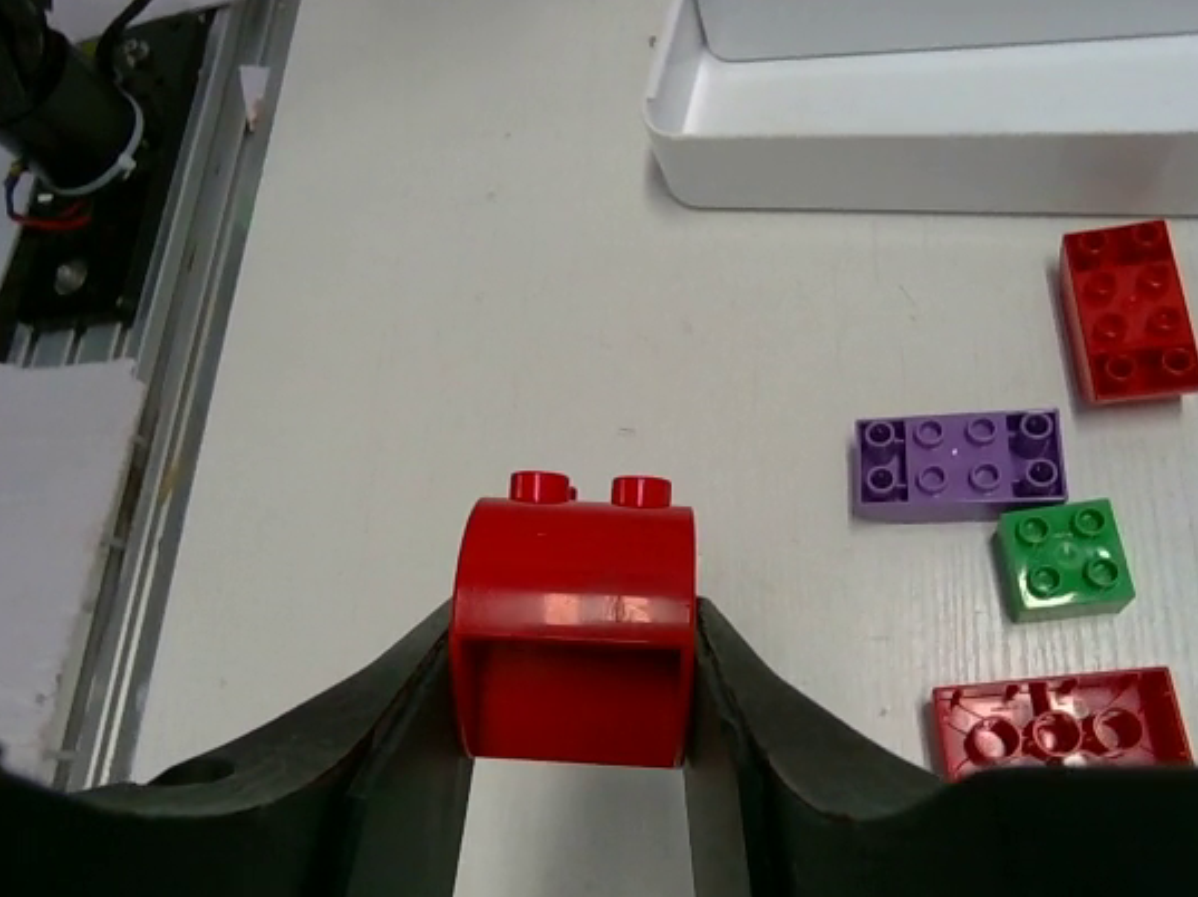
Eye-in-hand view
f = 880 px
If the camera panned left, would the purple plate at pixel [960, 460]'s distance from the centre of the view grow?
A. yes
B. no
A. yes
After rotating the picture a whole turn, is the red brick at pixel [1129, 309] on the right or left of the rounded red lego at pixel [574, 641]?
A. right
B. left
A. right
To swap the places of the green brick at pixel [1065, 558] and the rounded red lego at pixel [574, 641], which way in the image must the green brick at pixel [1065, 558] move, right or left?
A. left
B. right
A. left
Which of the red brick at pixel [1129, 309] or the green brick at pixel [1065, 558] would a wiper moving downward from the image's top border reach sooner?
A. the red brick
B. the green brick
A. the red brick
